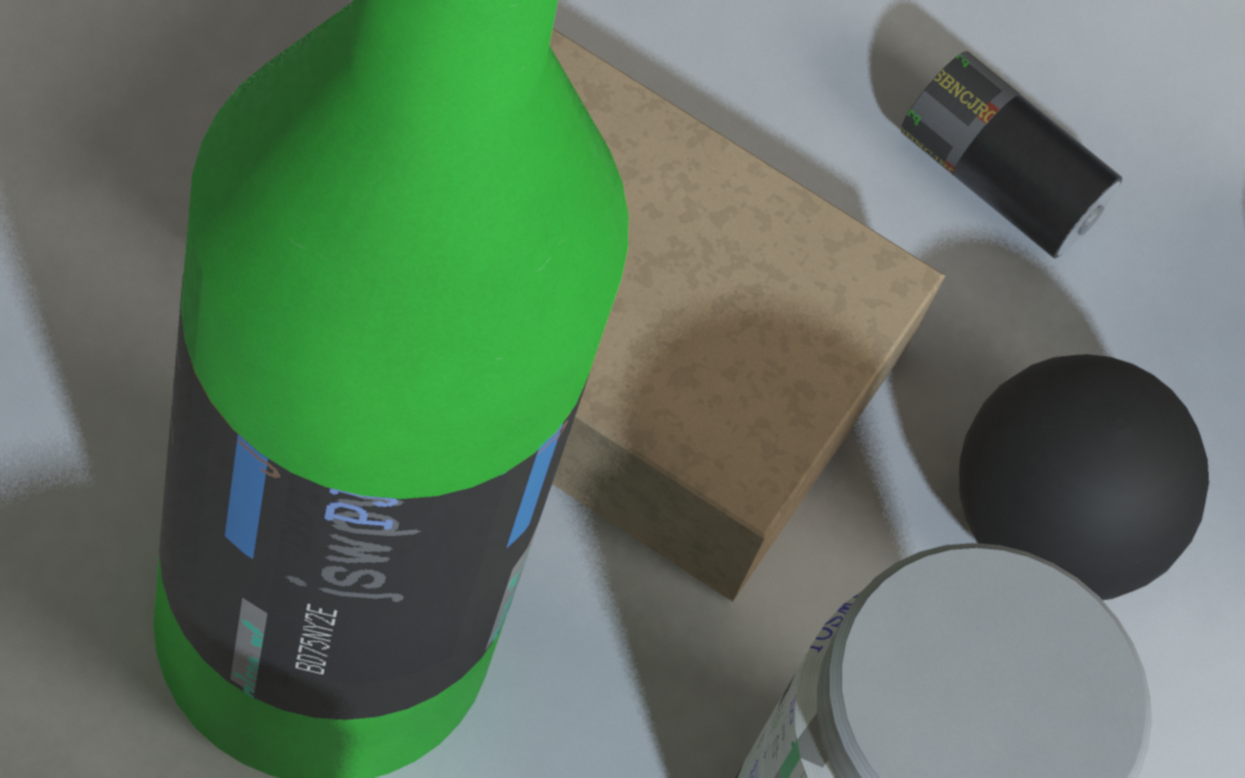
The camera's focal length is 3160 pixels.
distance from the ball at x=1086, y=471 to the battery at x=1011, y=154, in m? Roughly 0.103 m.
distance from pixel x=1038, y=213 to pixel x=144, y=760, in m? Roughly 0.252 m.
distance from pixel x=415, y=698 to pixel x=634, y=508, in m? Roughly 0.086 m.
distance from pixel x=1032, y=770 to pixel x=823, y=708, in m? Roughly 0.041 m.
